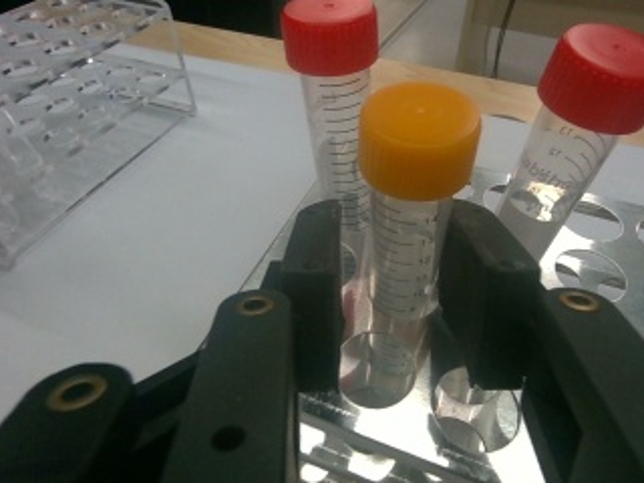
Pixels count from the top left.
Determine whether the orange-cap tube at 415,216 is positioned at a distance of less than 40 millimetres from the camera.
no
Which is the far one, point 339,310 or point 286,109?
Seen from the camera, of point 339,310 and point 286,109 the further one is point 286,109.
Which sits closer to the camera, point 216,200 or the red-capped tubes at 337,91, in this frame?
For point 216,200 versus the red-capped tubes at 337,91, closer to the camera is the red-capped tubes at 337,91.
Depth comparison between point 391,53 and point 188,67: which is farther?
As for point 391,53 and point 188,67, the farther away is point 391,53.
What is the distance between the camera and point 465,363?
From the viewpoint of this photo, point 465,363 is 82 millimetres away.
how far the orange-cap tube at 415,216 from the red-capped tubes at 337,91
The real-world distance between the orange-cap tube at 415,216 and the red-capped tubes at 337,91 is approximately 42 millimetres.
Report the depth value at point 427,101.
Looking through the camera, point 427,101 is about 73 millimetres away.
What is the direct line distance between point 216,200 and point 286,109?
Going straight from point 216,200 to point 286,109 covers 102 millimetres.
